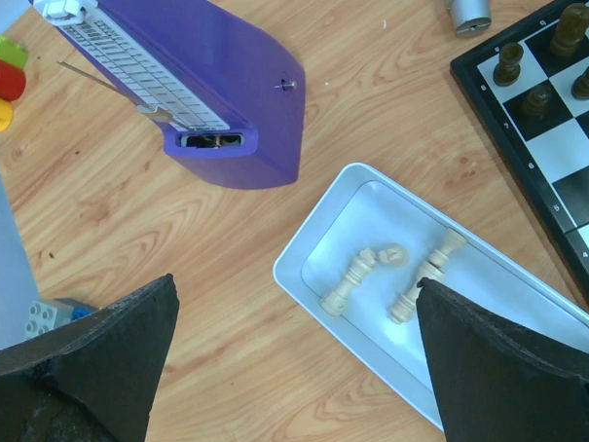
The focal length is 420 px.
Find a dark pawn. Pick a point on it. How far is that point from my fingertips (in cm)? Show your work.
Where the fingertips would meet: at (296, 287), depth ≈ 14.9 cm
Dark pawn: at (506, 70), depth ≈ 26.6 cm
Forward = object depth - fingertip depth = 26.6 - 14.9 = 11.7 cm
Right of the fingertips ≈ 13.3 cm
Down from the fingertips ≈ -12.4 cm
Total distance = √(forward² + right² + down²) = √(11.7² + 13.3² + (-12.4)²) = 21.6 cm
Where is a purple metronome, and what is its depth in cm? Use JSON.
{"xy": [208, 75], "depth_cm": 24.4}
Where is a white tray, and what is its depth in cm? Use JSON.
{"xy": [369, 213], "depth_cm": 32.1}
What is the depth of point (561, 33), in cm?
25.6
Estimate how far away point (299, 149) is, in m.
0.346
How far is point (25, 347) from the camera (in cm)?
8.4
